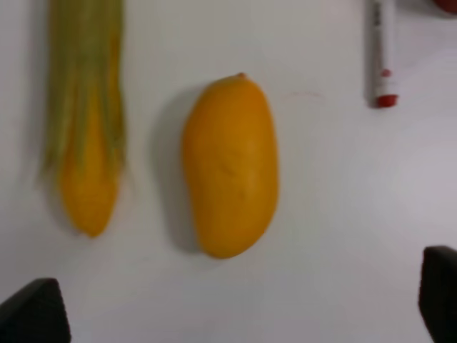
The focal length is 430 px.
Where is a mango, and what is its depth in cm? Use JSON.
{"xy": [230, 166], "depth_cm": 25.5}
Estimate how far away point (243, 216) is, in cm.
25.8
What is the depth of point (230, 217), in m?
0.258
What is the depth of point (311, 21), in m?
0.324
